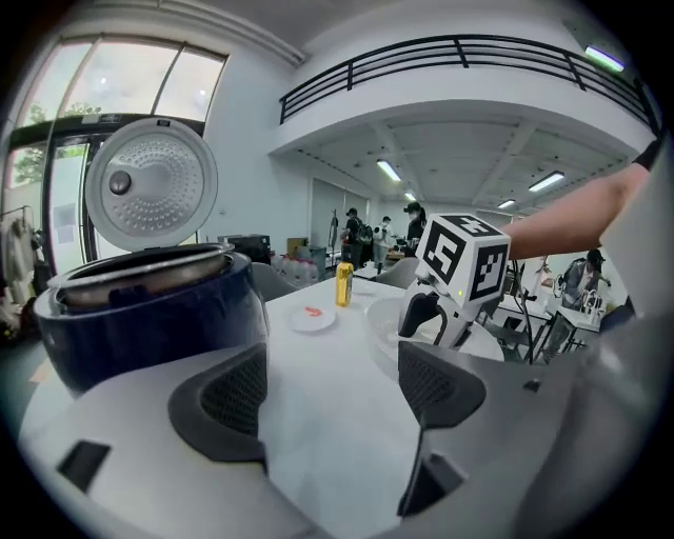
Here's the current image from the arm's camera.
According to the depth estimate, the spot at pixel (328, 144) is 3.26 m from the camera.
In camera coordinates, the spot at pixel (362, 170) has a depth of 4.81 m.
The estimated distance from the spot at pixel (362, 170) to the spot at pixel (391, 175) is 1.20 m.
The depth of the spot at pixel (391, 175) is 4.04 m.
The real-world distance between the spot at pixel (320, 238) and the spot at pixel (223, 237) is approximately 3.32 m.
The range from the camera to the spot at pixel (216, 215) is 2.55 m.
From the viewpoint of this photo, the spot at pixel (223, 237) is 2.19 m away.
